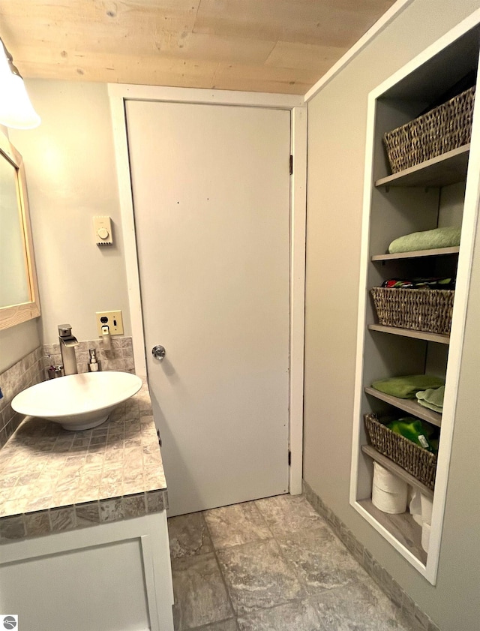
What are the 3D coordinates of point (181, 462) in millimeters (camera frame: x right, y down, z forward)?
(-317, 790, 1736)

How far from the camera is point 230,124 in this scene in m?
1.54

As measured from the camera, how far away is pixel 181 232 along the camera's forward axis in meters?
1.56

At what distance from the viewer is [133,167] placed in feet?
4.83

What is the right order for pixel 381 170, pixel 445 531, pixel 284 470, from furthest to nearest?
pixel 284 470 > pixel 381 170 > pixel 445 531

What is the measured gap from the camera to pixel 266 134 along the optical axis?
1579mm

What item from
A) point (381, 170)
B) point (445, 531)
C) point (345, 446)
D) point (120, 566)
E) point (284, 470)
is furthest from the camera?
point (284, 470)

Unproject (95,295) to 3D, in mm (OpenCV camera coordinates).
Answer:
(-683, -96, 1527)

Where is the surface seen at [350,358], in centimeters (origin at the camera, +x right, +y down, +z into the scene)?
(48, 19, 140)

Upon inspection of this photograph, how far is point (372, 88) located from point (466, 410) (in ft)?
3.72

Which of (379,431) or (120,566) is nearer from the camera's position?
(120,566)

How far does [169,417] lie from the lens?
5.52ft

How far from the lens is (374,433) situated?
52.2 inches

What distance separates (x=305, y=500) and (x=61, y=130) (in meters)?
2.25

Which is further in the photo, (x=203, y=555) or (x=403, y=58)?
(x=203, y=555)

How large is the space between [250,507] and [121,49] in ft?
7.29

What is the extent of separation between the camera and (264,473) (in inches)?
73.9

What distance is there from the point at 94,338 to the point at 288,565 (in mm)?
1375

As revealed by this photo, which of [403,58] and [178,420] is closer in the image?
[403,58]

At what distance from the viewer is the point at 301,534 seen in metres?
1.63

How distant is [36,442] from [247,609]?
1.05 meters

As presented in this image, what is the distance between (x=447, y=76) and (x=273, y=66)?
67 cm

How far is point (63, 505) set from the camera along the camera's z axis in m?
0.75
